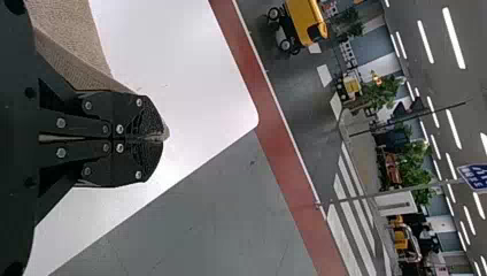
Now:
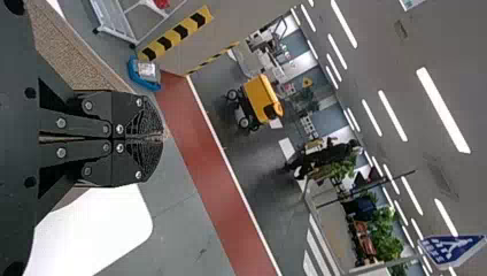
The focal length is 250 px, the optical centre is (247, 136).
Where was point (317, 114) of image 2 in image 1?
[359, 39]
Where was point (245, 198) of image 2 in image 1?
[285, 121]
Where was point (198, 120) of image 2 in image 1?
[242, 40]
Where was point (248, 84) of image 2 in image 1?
[291, 1]
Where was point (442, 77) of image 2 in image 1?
out of view
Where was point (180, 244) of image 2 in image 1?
[234, 154]
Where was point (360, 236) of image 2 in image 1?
[387, 166]
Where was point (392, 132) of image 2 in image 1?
[448, 59]
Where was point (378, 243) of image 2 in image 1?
[405, 173]
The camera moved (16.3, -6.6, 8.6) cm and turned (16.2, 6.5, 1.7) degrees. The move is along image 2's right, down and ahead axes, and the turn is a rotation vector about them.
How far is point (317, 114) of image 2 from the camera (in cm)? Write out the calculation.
In image 1: (359, 39)
Lens distortion: small
With the camera's turn undone = (359, 39) rotated by (-16.2, -6.5, -1.7) degrees = (319, 114)
Disparity in x = 319 − 317 = 2 px, too small to triangulate
Depth by eye ≈ 1478.1 cm
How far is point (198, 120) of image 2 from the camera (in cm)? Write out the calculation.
In image 1: (242, 40)
Lens distortion: small
With the camera's turn undone = (242, 40) rotated by (-16.2, -6.5, -1.7) degrees = (213, 115)
Disparity in x = 213 − 198 = 15 px
Pixels from centre = 213 − 247 = -34 px
Depth = (focal length × move right − pixels from centre × move ahead) / disparity = (250 × 16.3 − (-34) × 8.6) / 15 = (4075 − (-292.4)) / 15 = 4367.4 / 15 = 291.2 cm
